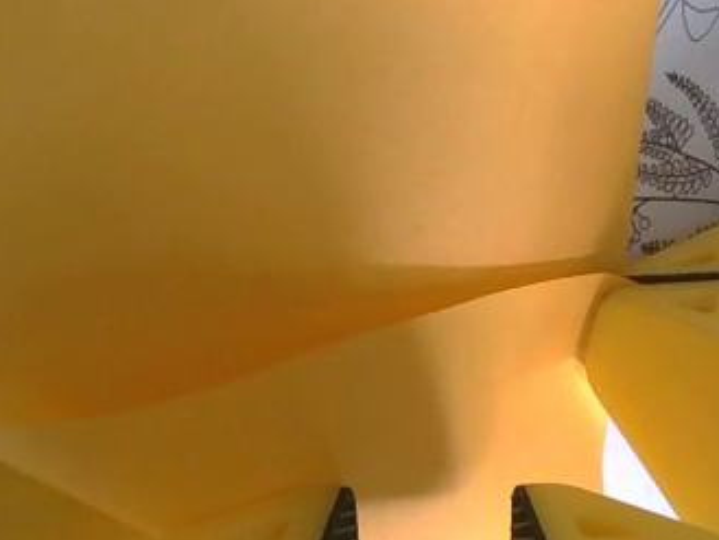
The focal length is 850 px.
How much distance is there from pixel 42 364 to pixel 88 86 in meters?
0.027

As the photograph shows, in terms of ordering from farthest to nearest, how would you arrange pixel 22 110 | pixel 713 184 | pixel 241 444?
pixel 713 184 > pixel 241 444 > pixel 22 110

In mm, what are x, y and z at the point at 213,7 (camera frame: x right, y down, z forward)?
(-14, -25, 80)

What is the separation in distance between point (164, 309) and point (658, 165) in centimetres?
7.3

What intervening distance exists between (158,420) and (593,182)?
2.46 inches

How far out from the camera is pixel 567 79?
0.104 metres

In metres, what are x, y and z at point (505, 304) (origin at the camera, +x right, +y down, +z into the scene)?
(0.019, 0.005, 0.111)

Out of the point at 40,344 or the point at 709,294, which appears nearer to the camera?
the point at 40,344

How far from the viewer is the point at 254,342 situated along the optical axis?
0.313ft

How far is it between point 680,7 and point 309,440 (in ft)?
0.248

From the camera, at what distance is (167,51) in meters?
0.079

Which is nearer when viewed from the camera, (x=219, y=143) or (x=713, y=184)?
(x=219, y=143)

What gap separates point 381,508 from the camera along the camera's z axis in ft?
0.371

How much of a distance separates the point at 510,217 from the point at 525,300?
1.2 cm

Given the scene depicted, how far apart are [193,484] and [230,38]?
0.159 feet

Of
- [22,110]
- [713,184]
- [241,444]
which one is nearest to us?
[22,110]

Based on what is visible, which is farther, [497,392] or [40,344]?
[497,392]

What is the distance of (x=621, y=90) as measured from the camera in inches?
4.34

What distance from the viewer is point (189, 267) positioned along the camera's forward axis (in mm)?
88

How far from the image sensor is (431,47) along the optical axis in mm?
93

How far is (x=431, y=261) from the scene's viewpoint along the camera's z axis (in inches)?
4.08

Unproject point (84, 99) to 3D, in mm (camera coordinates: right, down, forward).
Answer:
(-25, -15, 77)

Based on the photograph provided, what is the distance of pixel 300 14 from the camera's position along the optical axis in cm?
8.4
